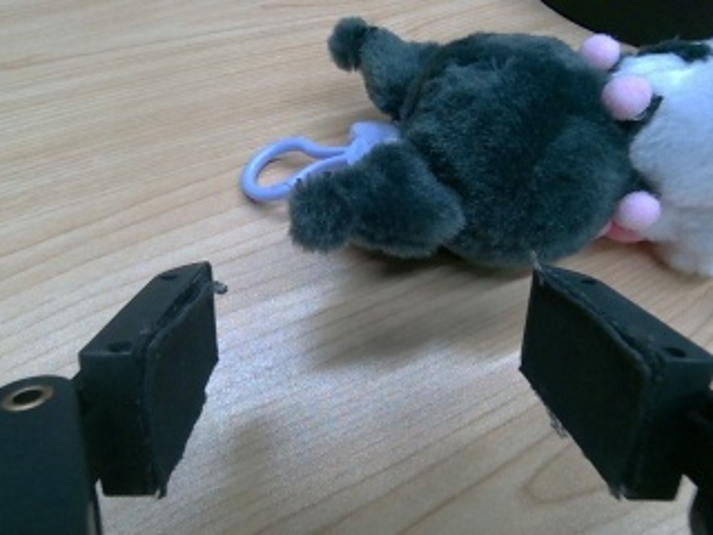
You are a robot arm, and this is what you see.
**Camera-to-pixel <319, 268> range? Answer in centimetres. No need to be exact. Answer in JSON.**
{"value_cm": 14}

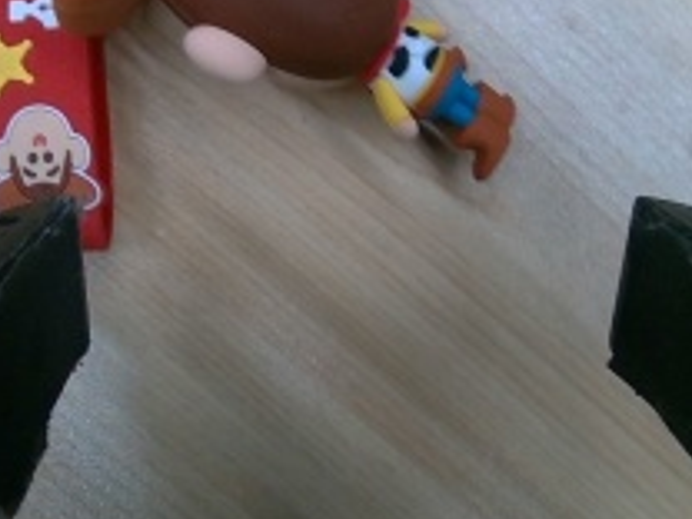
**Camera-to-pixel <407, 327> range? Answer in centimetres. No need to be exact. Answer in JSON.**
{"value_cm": 13}

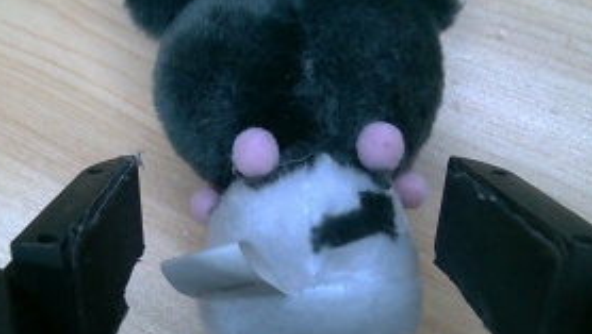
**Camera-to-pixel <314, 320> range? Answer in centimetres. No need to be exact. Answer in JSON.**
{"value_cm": 9}

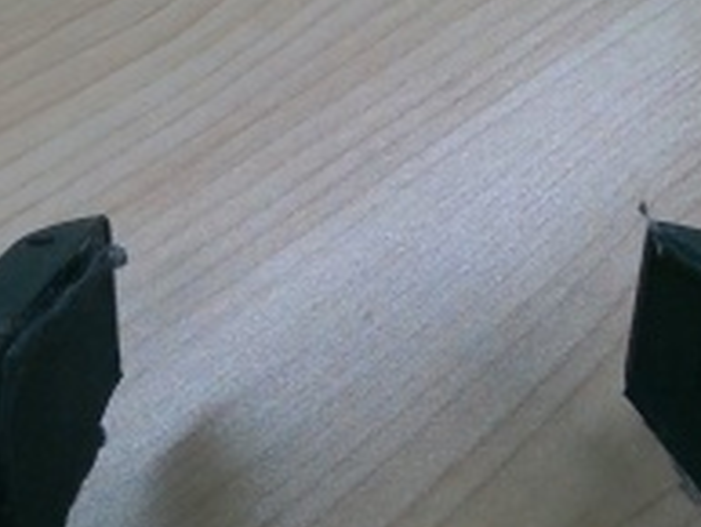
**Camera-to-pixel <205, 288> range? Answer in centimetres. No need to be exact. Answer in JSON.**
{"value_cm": 13}

